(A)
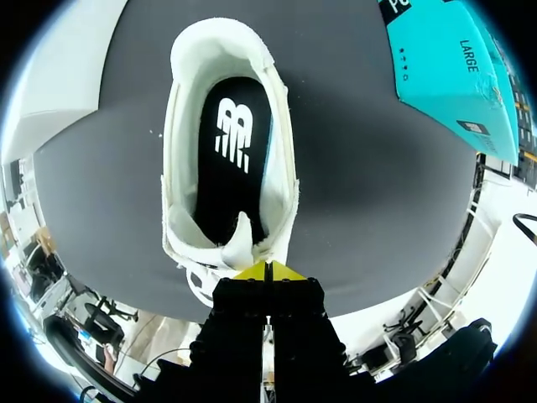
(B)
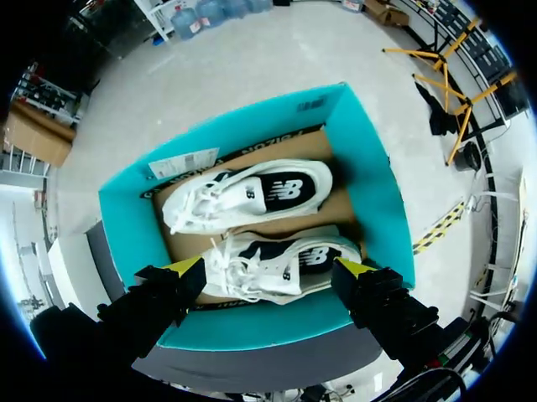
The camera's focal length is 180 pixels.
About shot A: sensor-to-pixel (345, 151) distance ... 0.183 m
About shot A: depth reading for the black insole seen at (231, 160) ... 0.141 m
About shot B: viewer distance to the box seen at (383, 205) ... 0.199 m
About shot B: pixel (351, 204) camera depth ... 0.306 m
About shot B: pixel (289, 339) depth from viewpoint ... 0.164 m
